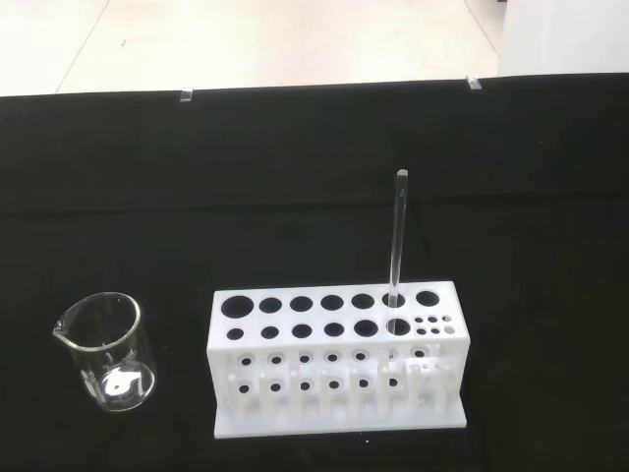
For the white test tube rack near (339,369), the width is 13.3 cm.
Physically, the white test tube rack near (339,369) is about 22.7 cm in length.
